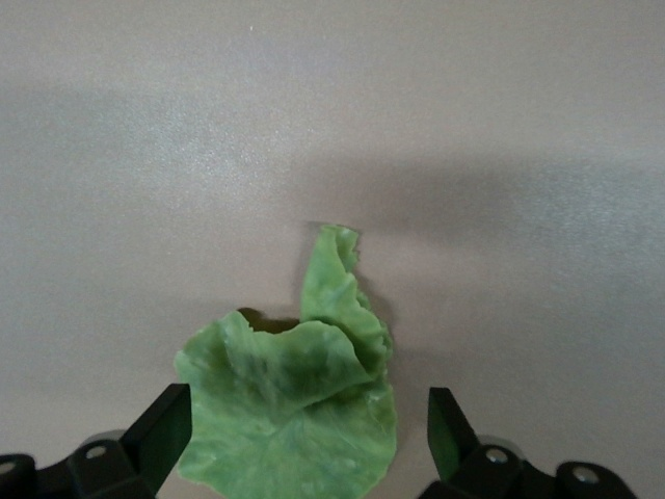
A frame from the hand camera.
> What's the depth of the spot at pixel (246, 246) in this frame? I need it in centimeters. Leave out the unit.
17.5
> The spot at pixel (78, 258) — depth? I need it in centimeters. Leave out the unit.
18.1
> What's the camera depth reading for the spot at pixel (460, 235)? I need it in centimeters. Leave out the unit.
16.8
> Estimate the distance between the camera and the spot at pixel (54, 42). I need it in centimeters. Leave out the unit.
16.3
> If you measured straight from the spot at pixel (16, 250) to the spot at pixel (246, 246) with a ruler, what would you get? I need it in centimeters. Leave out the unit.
10.8
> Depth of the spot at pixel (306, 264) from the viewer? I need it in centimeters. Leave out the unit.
17.5
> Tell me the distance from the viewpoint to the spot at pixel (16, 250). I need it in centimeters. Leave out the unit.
18.2
